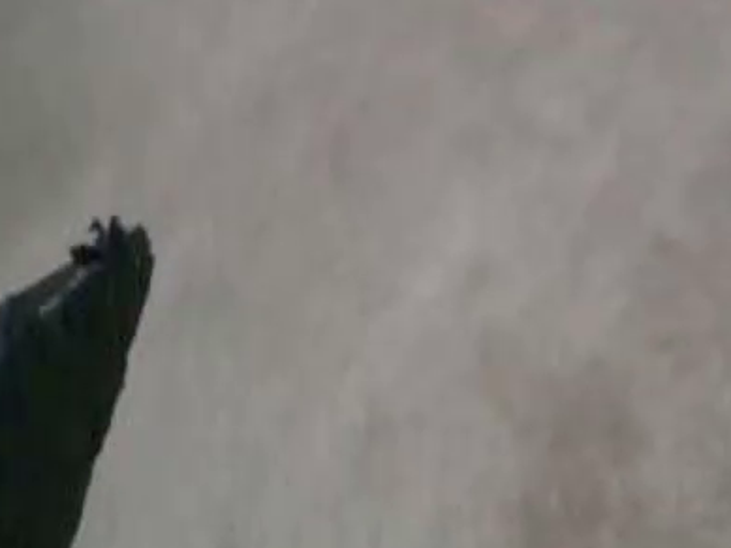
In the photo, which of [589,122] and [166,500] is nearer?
[166,500]

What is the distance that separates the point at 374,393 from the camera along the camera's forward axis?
0.394m

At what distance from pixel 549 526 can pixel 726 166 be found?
19.2cm

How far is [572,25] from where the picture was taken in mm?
529

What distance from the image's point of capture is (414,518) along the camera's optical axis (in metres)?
0.359

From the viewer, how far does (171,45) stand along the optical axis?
54.2cm

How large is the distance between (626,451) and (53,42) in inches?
14.79

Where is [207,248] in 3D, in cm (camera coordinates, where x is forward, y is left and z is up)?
(44.9, 7.5, 0.9)

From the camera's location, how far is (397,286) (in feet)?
1.399

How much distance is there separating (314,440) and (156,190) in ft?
0.496

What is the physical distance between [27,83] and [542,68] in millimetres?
290

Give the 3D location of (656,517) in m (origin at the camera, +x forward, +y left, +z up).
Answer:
(0.350, -0.115, -0.072)

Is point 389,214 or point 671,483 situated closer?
point 671,483

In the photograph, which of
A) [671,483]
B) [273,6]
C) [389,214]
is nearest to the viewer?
[671,483]

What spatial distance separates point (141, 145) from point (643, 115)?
0.268 meters

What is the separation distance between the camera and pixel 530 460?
14.50 inches

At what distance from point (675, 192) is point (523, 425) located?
13.7cm

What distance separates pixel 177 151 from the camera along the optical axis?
491 millimetres

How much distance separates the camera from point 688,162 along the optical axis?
0.458 m

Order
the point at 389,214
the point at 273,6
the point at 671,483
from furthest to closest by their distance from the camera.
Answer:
the point at 273,6 > the point at 389,214 > the point at 671,483

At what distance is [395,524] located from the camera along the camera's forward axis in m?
0.359

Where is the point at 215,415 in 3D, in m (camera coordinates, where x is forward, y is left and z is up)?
(0.394, 0.062, -0.045)
